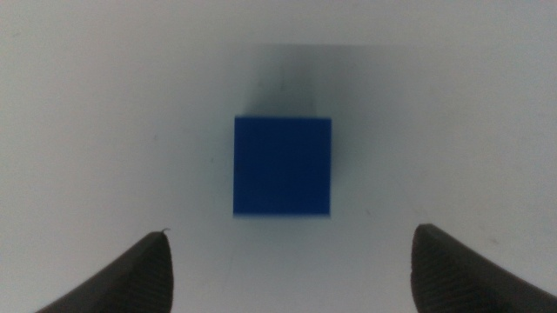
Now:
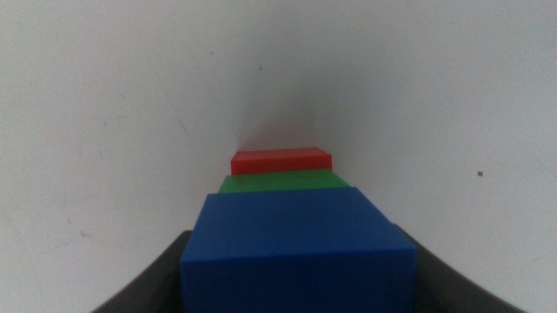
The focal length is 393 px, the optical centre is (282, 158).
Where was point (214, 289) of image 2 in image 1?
moved
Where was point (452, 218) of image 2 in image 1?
out of view
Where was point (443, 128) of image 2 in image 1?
out of view
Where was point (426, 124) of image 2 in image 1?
out of view
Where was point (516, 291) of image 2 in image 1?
out of view
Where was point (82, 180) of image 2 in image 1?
[471, 187]
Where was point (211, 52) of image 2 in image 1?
out of view
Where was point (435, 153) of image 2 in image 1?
out of view
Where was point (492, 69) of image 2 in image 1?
out of view
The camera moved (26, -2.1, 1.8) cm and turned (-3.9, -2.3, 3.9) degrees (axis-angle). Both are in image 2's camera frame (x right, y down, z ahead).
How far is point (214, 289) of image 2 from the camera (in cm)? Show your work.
Match in image 1: it moved, so can't triangulate
Estimated depth ≈ 9.4 cm
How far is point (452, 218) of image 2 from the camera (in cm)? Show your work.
Match in image 1: out of view, so can't triangulate
Estimated depth ≈ 24.7 cm
